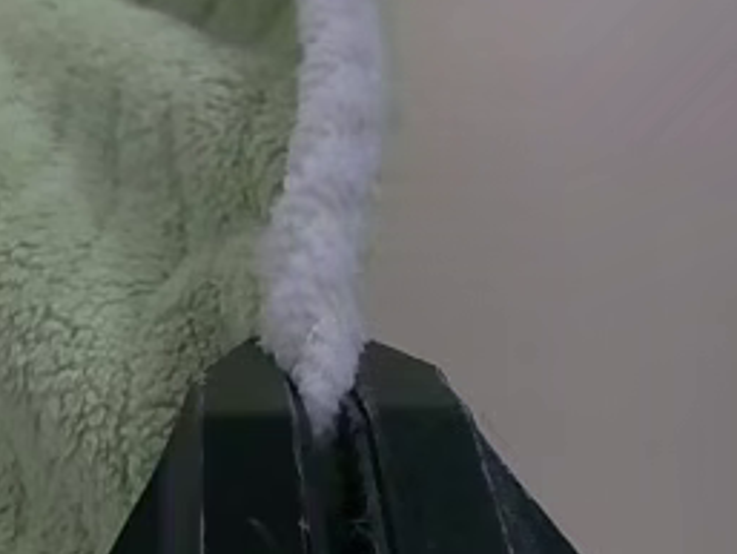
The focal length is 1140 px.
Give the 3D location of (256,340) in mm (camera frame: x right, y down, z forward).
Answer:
(-9, 5, 85)

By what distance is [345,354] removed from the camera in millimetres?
83

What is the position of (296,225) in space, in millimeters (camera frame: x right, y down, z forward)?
(-6, -4, 88)

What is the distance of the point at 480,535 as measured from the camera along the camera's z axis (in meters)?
0.068

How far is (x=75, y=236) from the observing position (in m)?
0.110

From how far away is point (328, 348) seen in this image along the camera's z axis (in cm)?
8.2

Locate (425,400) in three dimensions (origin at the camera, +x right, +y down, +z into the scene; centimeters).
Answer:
(0.4, 0.8, 7.7)

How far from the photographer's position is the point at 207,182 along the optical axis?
0.114 m

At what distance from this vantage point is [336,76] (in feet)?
0.335

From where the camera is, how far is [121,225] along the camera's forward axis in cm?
11.2

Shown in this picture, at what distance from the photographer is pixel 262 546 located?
65 mm

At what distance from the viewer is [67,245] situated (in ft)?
0.356

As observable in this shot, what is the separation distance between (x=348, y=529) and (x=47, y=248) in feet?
0.165
